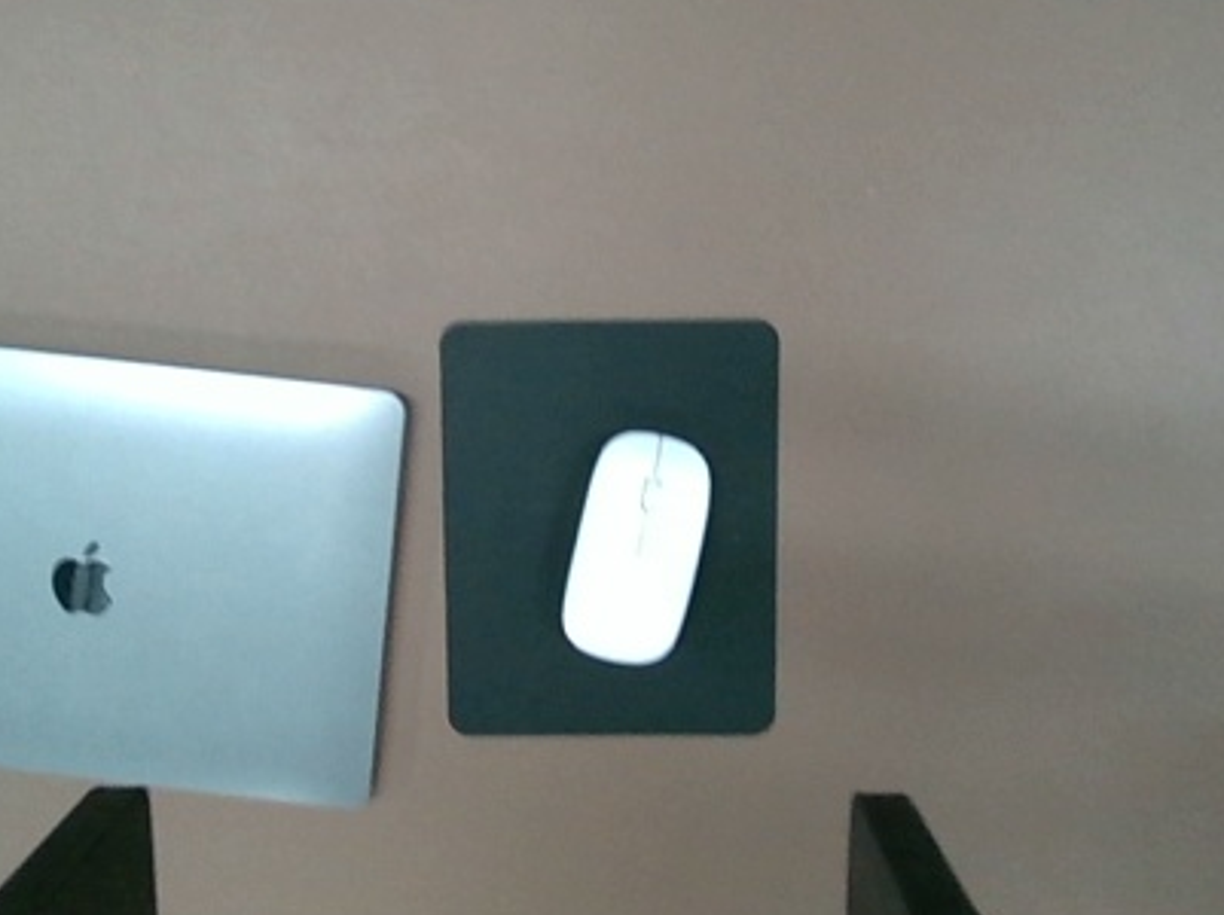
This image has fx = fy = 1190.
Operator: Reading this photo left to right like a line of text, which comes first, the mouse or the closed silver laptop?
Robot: the closed silver laptop
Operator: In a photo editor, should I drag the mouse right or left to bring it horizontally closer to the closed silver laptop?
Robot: left
